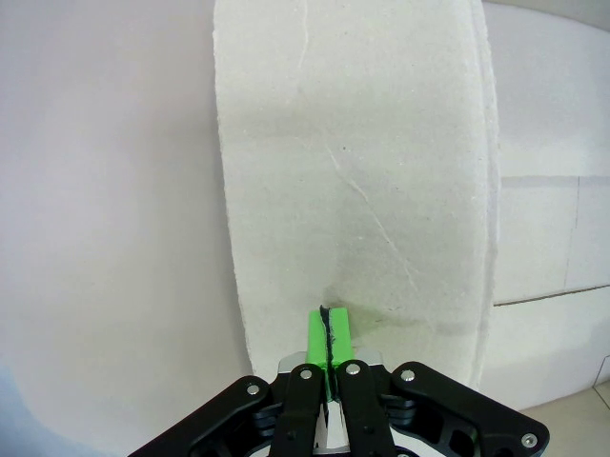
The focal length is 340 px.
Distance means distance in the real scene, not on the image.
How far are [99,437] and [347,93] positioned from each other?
42.5 centimetres

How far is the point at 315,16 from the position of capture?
4.98 inches

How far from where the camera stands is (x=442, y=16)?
12.0 cm

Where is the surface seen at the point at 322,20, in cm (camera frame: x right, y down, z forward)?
(0.6, -9.6, 12.7)

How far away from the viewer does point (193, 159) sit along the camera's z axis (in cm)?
21.3

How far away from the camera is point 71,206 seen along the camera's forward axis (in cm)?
22.5

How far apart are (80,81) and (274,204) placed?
0.192 meters

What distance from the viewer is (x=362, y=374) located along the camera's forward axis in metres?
0.103

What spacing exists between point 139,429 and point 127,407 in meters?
0.033

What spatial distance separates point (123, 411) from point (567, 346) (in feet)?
1.423

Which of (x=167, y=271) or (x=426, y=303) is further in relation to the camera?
(x=167, y=271)

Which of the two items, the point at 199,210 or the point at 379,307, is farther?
the point at 199,210

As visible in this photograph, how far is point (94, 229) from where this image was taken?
0.229 meters

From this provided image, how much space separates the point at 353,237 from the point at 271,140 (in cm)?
5.5

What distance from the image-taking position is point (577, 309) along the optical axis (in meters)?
0.234

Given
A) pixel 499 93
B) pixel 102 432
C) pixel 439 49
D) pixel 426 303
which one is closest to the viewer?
pixel 439 49

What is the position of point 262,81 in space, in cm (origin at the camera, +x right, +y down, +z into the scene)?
(-2.0, -7.0, 13.7)

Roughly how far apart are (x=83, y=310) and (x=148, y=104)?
182 millimetres

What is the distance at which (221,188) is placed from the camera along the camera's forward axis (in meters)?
0.217

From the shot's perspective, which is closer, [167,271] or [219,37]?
[219,37]

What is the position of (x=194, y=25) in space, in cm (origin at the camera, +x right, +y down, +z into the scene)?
(-7.5, -14.3, 18.6)

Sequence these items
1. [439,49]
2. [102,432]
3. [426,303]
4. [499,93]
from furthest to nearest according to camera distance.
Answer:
[102,432] > [499,93] > [426,303] > [439,49]

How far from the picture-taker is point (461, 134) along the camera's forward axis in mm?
133
